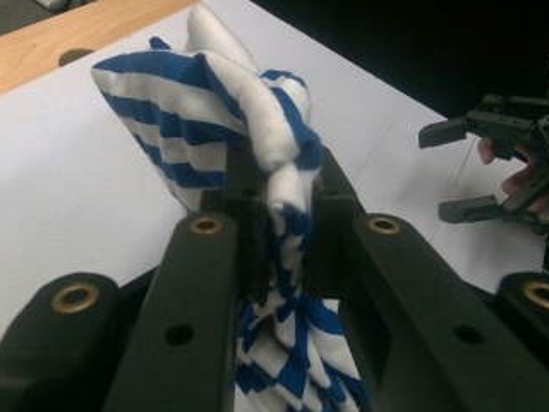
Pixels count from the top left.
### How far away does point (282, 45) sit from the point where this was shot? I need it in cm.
~48.0 cm

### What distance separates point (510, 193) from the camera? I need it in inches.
~13.3 in

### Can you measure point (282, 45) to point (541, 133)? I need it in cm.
~30.3 cm

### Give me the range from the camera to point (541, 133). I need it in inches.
~12.2 in

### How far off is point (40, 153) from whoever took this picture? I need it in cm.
~29.5 cm

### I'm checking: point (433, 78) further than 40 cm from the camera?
yep

